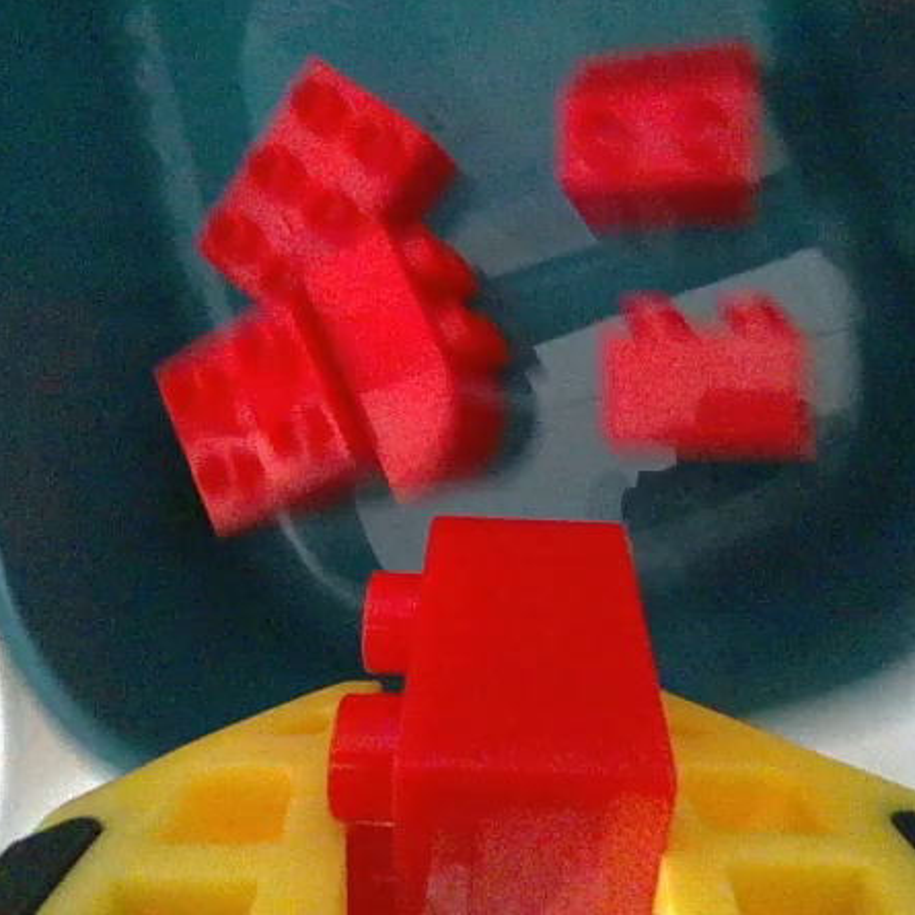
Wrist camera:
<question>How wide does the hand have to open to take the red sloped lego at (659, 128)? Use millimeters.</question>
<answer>I'd put it at 34 mm.</answer>
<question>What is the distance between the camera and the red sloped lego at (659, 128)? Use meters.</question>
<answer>0.142 m from the camera.</answer>
